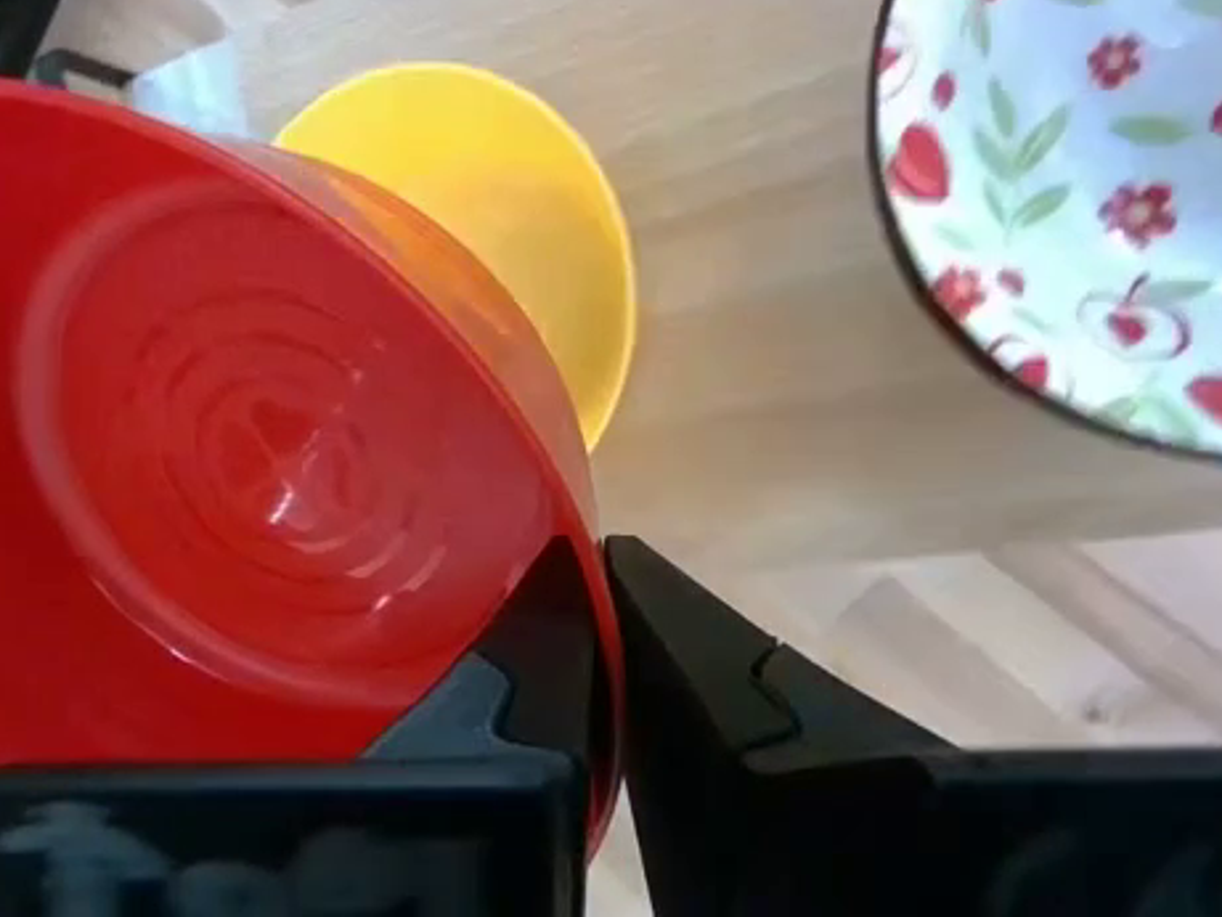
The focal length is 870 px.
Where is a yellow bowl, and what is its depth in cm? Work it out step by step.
Location: (425, 125)
Opposite edges: (361, 75), (632, 337)
Apparent span = sqrt((632 - 361)^2 + (337 - 75)^2) = 377 px
Physical span: about 9.5 cm
Depth = focal length * physical span / apparent span = 870 * 9.5 / 377 = 21.9 cm
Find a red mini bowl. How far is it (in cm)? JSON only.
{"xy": [139, 462], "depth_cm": 14.3}
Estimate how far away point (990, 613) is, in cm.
35.0
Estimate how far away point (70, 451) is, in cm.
14.2
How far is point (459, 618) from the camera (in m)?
0.140
